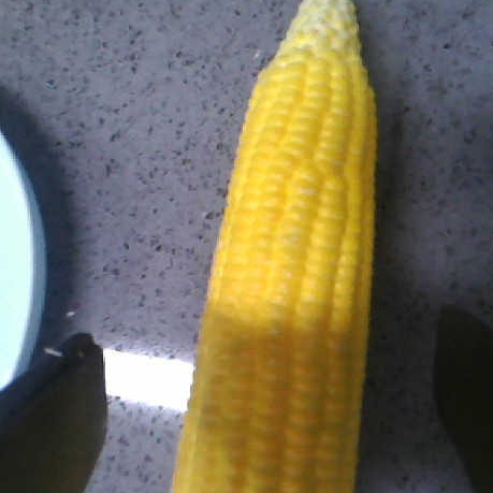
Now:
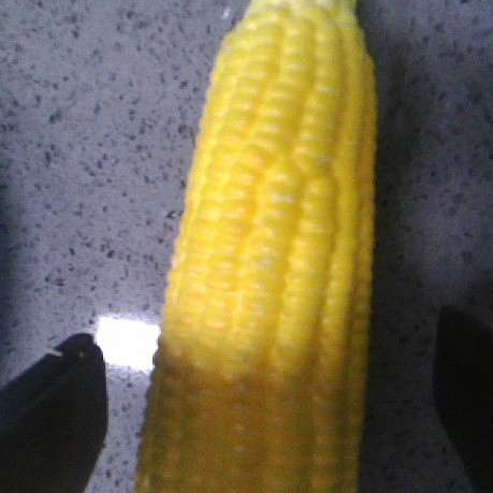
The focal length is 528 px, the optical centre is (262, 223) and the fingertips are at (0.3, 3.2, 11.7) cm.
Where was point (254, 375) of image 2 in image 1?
[284, 322]
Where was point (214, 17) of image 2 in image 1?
[247, 57]
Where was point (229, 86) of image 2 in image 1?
[265, 108]
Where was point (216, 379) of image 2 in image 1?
[254, 327]
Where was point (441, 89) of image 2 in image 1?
[429, 116]
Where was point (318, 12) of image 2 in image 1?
[332, 54]
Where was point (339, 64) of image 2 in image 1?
[349, 93]
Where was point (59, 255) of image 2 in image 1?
[116, 248]
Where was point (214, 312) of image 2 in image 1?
[253, 277]
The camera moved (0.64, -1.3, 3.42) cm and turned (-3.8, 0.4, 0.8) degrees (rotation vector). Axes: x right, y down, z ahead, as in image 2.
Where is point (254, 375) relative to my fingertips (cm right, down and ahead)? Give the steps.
Same point in image 1: (284, 322)
Lens distortion: small
Without the rotation = (284, 322) rotated by (3.8, -0.4, -0.8) degrees = (281, 286)
Disparity in y = 286 − 375 = -89 px
Pixels from centre = 286 − 223 = 63 px
Depth = (focal length × move down − pixels from centre × move ahead) / disparity = (528 × (-1.3) − 63 × 3.42) / (-89) = (-686.4 − 215.46) / (-89) = -901.86 / (-89) = 10.1 cm
Right of the camera = (x − centre x) × depth / focal length = (254 − 262) × 10.1 / 528 = -0.2 cm
Down from the camera = (y − centre y) × depth / focal length = (375 − 223) × 10.1 / 528 = 2.9 cm
From the fingertips = (right, down, depth) − fingertips = (-0.2, 2.9, 10.1) − (0.3, 3.2, 11.7) = (-0.5, -0.3, -1.6) cm
Between the fingers? yes
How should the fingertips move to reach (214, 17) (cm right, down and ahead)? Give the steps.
Same point in image 1: (247, 57)
Lens distortion: small
Without the rotation = (247, 57) rotated by (3.8, -0.4, -0.8) degrees = (240, 18)
Disparity in x = 240 − 214 = 26 px
Pixels from centre = 240 − 262 = -22 px
Depth = (focal length × move right − pixels from centre × move ahead) / disparity = (528 × 0.64 − (-22) × 3.42) / 26 = (337.92 − (-75.24)) / 26 = 413.16 / 26 = 15.9 cm
Right of the camera = (x − centre x) × depth / focal length = (214 − 262) × 15.9 / 528 = -1.4 cm
Down from the camera = (y − centre y) × depth / focal length = (17 − 223) × 15.9 / 528 = -6.2 cm
From the fingertips = (right, down, depth) − fingertips = (-1.4, -6.2, 15.9) − (0.3, 3.2, 11.7) = (-1.7, -9.4, 4.2) cm
Between the fingers? no
